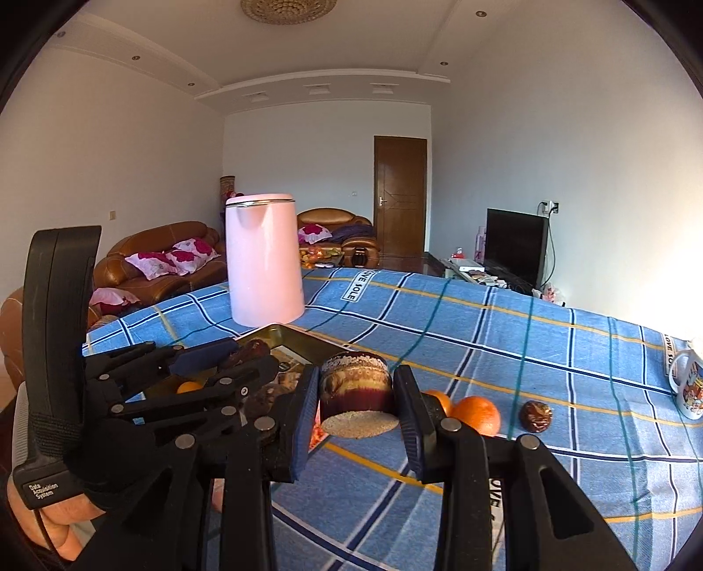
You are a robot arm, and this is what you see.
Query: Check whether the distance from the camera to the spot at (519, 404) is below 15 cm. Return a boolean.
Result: false
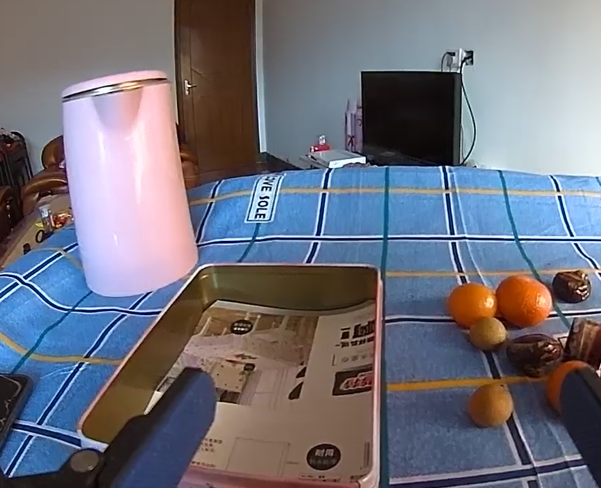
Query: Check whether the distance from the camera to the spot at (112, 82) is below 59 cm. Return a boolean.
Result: true
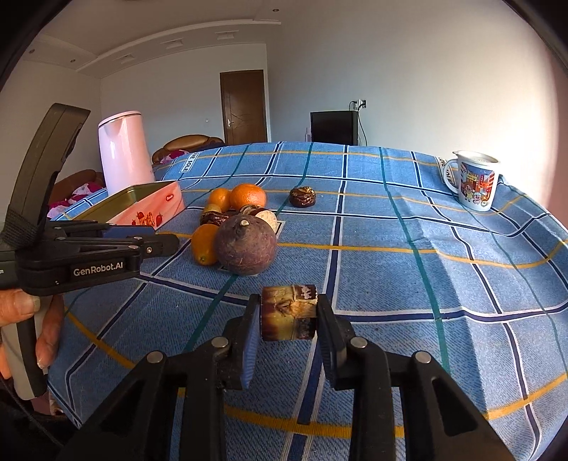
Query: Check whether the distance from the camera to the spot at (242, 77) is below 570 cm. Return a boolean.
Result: true
